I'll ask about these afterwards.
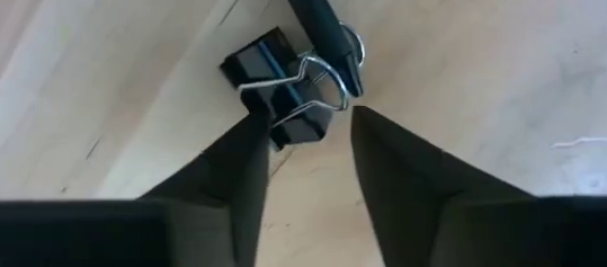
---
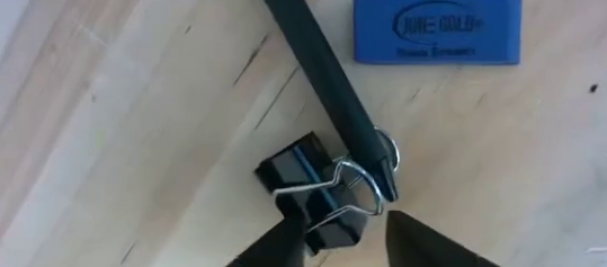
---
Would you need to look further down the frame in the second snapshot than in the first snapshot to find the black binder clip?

yes

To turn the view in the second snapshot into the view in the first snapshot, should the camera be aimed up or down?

down

